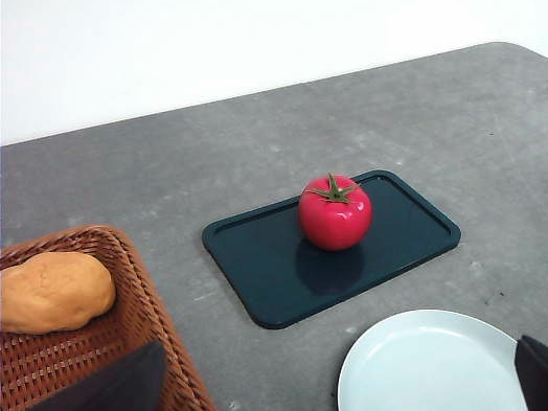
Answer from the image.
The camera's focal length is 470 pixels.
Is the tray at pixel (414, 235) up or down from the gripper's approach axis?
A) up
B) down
B
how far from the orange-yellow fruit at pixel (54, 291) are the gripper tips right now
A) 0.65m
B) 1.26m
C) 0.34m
C
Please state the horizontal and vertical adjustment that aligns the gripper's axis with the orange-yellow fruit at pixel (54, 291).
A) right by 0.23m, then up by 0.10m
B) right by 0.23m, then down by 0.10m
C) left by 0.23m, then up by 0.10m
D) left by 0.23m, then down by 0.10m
D
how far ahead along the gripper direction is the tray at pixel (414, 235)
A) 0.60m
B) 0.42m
B
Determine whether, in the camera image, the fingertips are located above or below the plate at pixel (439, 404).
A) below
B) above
B
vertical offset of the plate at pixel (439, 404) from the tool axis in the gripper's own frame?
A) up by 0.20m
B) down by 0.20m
B
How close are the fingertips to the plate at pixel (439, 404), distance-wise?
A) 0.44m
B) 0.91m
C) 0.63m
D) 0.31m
D
